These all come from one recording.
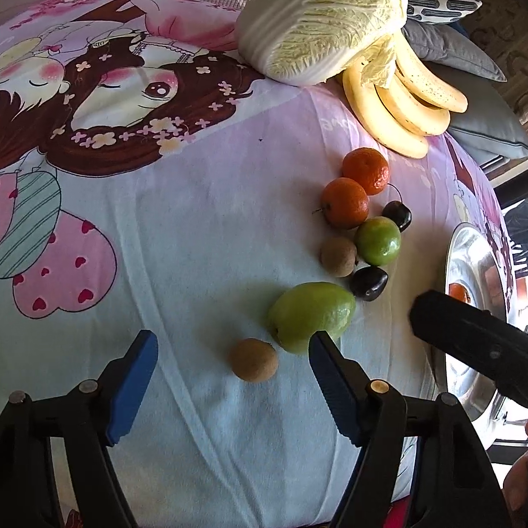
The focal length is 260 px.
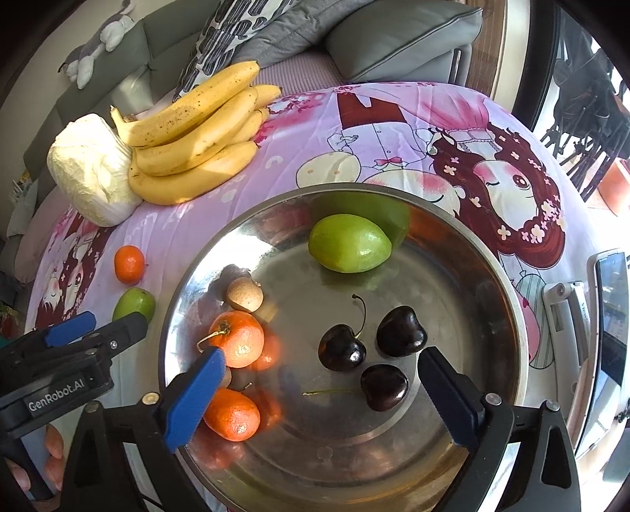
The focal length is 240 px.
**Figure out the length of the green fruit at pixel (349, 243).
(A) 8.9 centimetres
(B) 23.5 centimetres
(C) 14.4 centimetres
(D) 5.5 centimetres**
D

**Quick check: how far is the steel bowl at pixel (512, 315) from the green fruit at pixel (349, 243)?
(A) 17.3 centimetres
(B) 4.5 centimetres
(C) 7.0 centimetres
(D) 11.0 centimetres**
D

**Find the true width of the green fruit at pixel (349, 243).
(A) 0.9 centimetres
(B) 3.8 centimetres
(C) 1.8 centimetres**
B

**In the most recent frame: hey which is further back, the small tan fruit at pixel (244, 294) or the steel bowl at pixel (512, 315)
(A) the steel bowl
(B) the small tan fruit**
B

